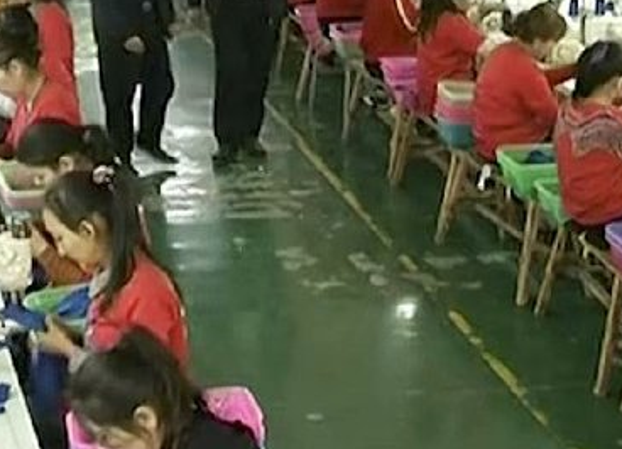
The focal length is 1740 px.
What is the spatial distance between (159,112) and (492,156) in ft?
8.05

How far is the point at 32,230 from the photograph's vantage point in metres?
4.99

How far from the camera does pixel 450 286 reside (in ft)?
23.3

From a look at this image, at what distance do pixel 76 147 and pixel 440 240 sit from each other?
2.85 meters

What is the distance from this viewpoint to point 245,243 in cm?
770

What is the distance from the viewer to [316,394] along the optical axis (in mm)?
6016

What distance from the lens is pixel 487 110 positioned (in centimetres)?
696

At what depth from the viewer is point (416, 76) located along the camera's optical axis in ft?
26.5

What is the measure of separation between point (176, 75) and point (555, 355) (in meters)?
5.38

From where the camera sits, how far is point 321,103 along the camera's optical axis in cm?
1036

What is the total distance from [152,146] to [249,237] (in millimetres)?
1480

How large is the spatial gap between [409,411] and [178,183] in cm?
309

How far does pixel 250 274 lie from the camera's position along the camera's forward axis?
731cm

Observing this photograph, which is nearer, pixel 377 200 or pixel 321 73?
pixel 377 200

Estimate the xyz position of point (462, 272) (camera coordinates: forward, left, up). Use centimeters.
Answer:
(724, -63, -20)

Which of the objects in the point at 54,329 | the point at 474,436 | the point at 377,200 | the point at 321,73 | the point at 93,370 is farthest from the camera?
the point at 321,73

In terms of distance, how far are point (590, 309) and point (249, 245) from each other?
5.46 feet

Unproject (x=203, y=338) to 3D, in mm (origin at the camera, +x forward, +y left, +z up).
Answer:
(6533, 399, -426)

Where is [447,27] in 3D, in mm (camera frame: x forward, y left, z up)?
(7701, -601, 870)

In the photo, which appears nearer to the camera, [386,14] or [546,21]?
[546,21]

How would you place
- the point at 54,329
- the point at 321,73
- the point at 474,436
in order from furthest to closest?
the point at 321,73 > the point at 474,436 > the point at 54,329

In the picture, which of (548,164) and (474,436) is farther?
(548,164)

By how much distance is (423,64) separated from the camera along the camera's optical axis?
25.9 feet
